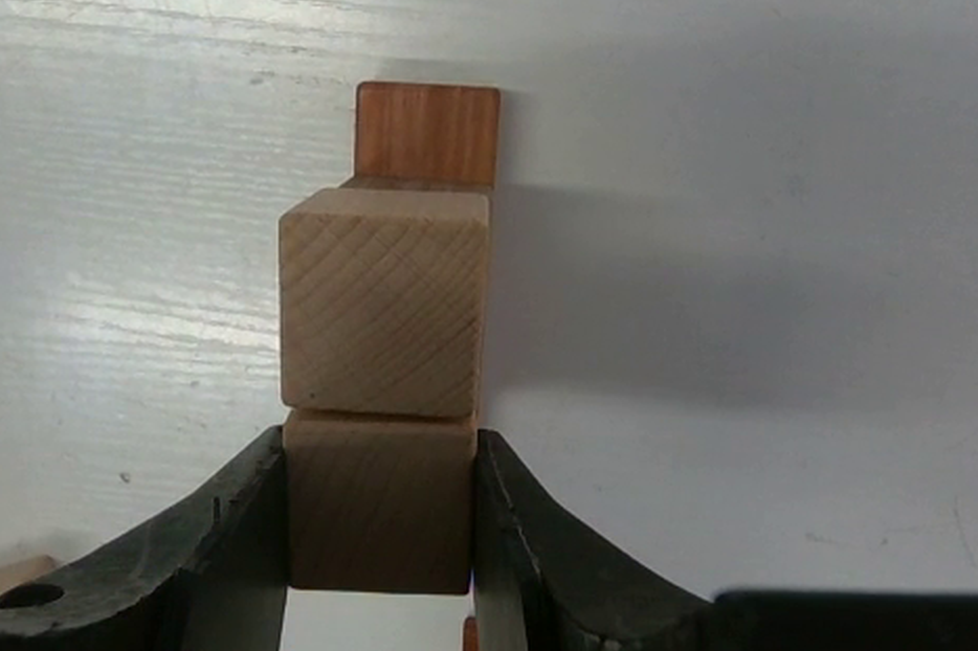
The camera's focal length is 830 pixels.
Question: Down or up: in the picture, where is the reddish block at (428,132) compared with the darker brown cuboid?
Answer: Up

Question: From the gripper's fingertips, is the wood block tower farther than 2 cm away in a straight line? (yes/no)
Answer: Yes

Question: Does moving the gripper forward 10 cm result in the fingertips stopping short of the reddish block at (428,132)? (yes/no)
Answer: No

